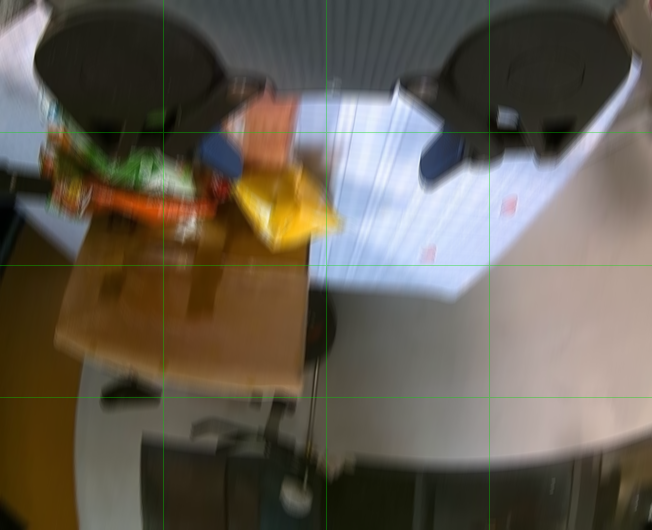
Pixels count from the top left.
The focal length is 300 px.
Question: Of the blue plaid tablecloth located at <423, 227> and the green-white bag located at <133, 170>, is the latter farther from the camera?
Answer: No.

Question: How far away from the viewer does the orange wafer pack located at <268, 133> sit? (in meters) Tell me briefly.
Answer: 0.229 meters or so.

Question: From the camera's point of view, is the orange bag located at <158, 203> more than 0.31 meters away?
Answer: No.

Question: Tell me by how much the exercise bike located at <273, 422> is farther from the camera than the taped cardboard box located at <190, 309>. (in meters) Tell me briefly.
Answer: Roughly 0.868 meters farther from the camera.

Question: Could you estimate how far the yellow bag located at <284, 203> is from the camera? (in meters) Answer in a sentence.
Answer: It's roughly 0.270 meters from the lens.

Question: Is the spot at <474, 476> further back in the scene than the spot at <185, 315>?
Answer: Yes.

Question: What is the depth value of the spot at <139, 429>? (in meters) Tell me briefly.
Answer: Estimated at 0.976 meters.

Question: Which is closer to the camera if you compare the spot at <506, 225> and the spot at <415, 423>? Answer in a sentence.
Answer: That's the spot at <506, 225>.

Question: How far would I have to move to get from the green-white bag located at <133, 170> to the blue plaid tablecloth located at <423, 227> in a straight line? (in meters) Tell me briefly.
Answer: approx 0.362 meters

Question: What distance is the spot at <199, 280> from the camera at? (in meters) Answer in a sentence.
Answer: Its depth is about 0.302 meters.

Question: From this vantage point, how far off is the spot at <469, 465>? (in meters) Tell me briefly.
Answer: 0.915 meters or so.

